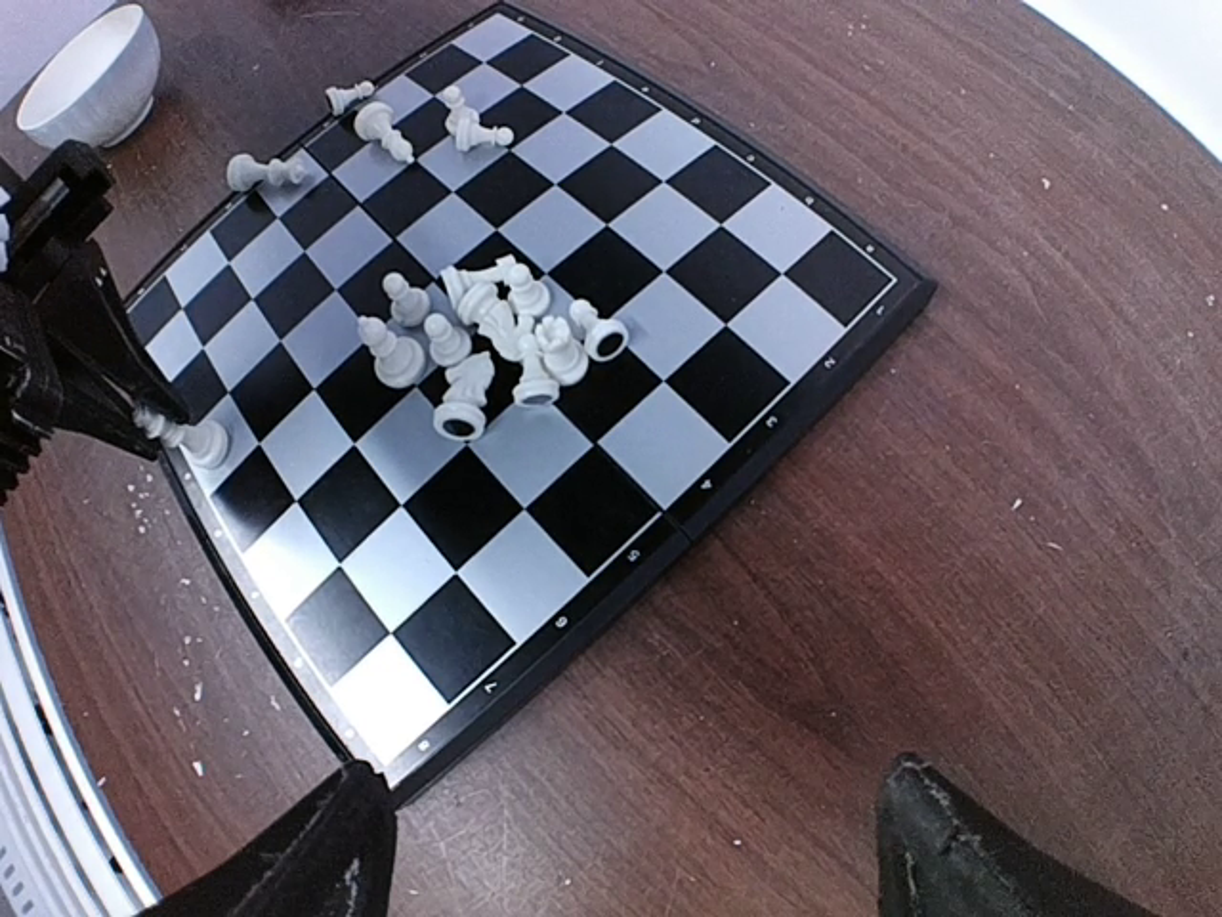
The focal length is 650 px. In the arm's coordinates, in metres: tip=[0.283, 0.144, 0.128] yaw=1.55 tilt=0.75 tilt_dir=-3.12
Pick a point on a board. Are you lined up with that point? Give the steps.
Board: at (417, 574)
Where the gripper would land if lowered straight down: (648, 731)
Offset right in the picture ~ -0.076 m
Offset up in the picture ~ 0.052 m
Picture right, in the arm's axes = (cos(yaw), sin(yaw)) = (cos(1.55), sin(1.55)) = (0.021, 1.000)
Picture up, in the arm's axes = (-sin(yaw), cos(yaw)) = (-1.000, 0.021)
Move = offset right * picture right + offset up * picture up = -0.076 * (0.021, 1.000) + 0.052 * (-1.000, 0.021) = (-0.054, -0.075) m
New position = tip + move = (0.283, 0.144) + (-0.054, -0.075) = (0.229, 0.069) m
Distance to move = sqrt((-0.054)**2 + (-0.075)**2) = 0.092 m
Lined up (within 0.02 m)? 0.092 >= 0.02, so no
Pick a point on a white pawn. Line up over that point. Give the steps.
White pawn: at (401, 362)
Where the gripper would land if lowered straight down: (648, 731)
Offset right in the picture ~ -0.085 m
Offset up in the picture ~ 0.127 m
Picture right, in the arm's axes = (cos(yaw), sin(yaw)) = (cos(1.55), sin(1.55)) = (0.021, 1.000)
Picture up, in the arm's axes = (-sin(yaw), cos(yaw)) = (-1.000, 0.021)
Move = offset right * picture right + offset up * picture up = -0.085 * (0.021, 1.000) + 0.127 * (-1.000, 0.021) = (-0.129, -0.082) m
New position = tip + move = (0.283, 0.144) + (-0.129, -0.082) = (0.154, 0.062) m
Distance to move = sqrt((-0.129)**2 + (-0.082)**2) = 0.153 m
Lined up before the move (within 0.02 m)? 0.153 >= 0.02, so no
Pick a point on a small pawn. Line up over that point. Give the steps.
Small pawn: at (604, 335)
Where the gripper would land if lowered straight down: (648, 731)
Offset right in the picture ~ -0.010 m
Offset up in the picture ~ 0.129 m
Picture right, in the arm's axes = (cos(yaw), sin(yaw)) = (cos(1.55), sin(1.55)) = (0.021, 1.000)
Picture up, in the arm's axes = (-sin(yaw), cos(yaw)) = (-1.000, 0.021)
Move = offset right * picture right + offset up * picture up = -0.010 * (0.021, 1.000) + 0.129 * (-1.000, 0.021) = (-0.129, -0.007) m
New position = tip + move = (0.283, 0.144) + (-0.129, -0.007) = (0.154, 0.137) m
Distance to move = sqrt((-0.129)**2 + (-0.007)**2) = 0.129 m
Lined up before the move (within 0.02 m)? 0.129 >= 0.02, so no
